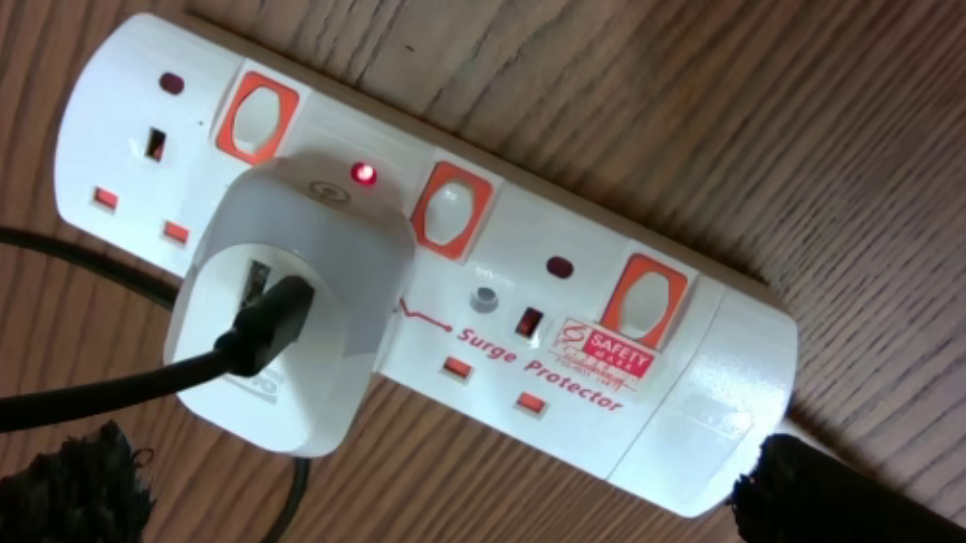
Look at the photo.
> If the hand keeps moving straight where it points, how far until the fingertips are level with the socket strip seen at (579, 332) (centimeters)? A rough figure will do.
approx. 6 centimeters
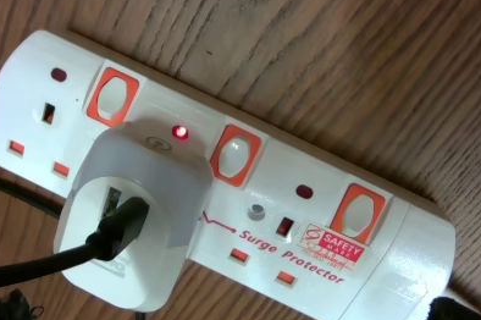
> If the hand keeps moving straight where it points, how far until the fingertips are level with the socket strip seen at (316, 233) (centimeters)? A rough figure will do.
approx. 6 centimeters
